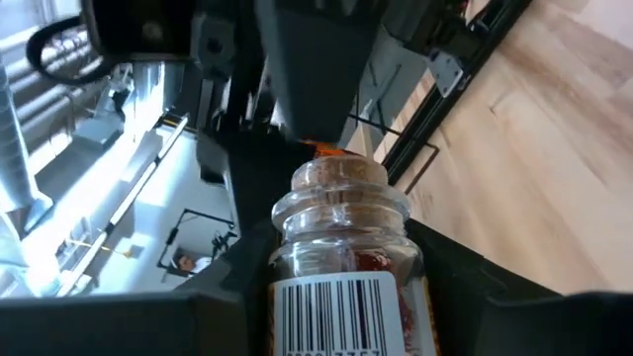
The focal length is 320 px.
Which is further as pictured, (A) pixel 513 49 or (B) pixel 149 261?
(B) pixel 149 261

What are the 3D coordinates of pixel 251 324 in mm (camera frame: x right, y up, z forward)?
(-13, -28, 62)

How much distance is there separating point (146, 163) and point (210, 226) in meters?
1.22

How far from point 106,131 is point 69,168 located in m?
0.55

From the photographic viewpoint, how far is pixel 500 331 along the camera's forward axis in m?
0.05

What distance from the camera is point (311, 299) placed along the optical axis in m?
0.06

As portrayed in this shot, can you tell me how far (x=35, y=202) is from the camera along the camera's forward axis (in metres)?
2.57

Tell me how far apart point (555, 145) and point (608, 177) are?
6.9 centimetres

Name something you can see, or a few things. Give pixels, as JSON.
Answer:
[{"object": "clear glass spice jar", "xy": [341, 267]}]

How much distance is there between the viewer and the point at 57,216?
291.0cm

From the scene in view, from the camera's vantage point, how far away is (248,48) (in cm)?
14.3

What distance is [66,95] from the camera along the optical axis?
312.2 centimetres

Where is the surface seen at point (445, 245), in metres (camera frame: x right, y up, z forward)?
(0.033, -0.017, 0.083)

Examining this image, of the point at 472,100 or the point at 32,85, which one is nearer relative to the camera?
the point at 472,100

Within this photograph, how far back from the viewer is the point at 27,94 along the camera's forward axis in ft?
8.65

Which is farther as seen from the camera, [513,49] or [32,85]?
[32,85]

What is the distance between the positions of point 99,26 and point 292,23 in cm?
10.8

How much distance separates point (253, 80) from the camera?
0.505ft
